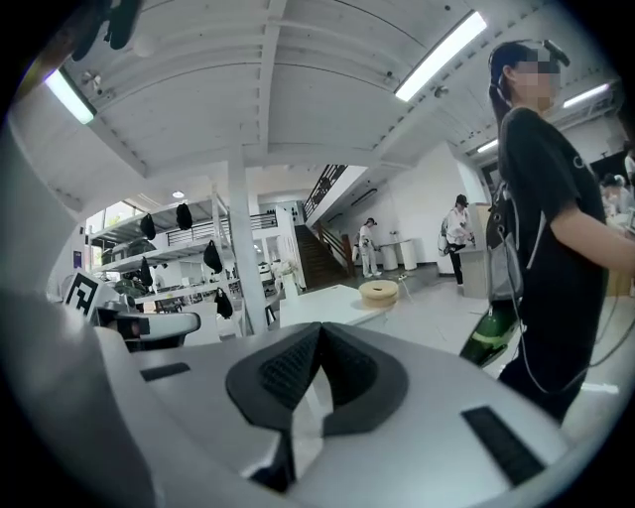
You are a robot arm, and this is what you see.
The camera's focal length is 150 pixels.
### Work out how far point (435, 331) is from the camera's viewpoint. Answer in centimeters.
128.3 centimeters

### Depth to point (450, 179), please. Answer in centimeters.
229.2 centimeters

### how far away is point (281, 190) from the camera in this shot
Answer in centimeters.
799.6 centimeters

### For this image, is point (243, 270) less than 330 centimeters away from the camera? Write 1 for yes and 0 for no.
1

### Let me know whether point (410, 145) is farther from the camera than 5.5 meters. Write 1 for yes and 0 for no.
0

